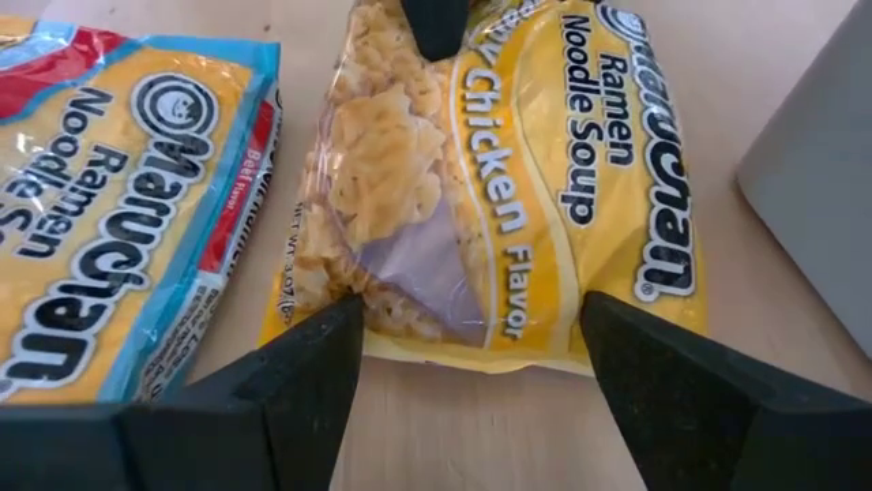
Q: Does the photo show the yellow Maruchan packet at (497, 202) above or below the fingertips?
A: above
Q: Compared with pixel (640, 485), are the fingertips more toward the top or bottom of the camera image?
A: top
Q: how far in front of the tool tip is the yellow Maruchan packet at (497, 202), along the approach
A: 9 millimetres
